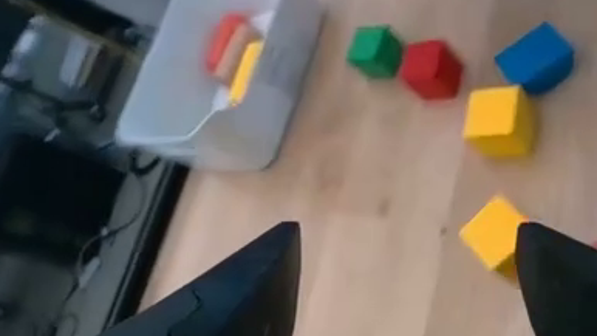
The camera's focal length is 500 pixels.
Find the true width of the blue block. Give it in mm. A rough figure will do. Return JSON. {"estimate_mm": 38}
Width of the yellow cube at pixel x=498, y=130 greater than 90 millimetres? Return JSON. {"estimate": false}
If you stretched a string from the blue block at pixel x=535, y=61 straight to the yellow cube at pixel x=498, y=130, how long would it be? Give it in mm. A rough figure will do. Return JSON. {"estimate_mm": 50}
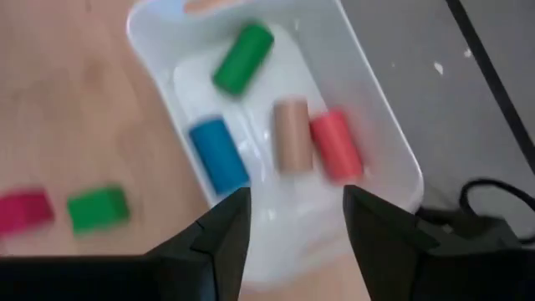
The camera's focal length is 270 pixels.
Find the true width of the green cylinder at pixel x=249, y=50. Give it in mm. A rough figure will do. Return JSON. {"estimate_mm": 27}
